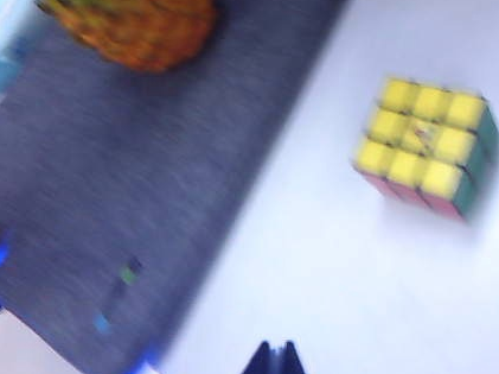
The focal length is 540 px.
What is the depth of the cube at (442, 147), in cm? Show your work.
Physical span ≈ 7.0 cm
Endpoints: (369, 123), (488, 163)
Span in pixels = √((488 - 369)² + (163 - 123)²) = 126 px
Depth = focal length · physical span / span in pixels = 540 · 7.0 / 126 = 30.0 cm
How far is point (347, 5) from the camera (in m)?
0.404
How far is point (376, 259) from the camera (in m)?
0.328
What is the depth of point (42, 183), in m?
0.430
